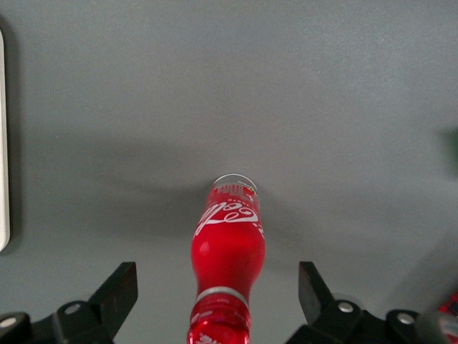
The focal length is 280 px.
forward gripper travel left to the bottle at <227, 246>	0.8 cm
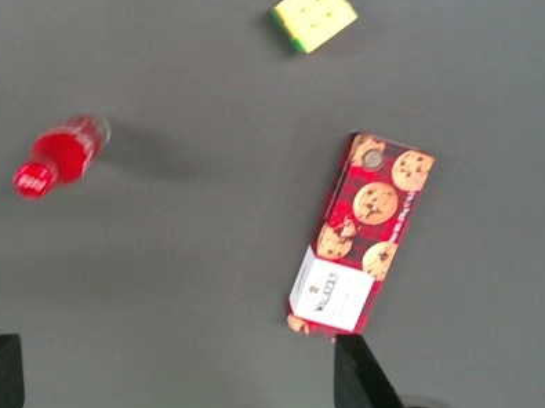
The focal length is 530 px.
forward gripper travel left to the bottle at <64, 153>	31.6 cm
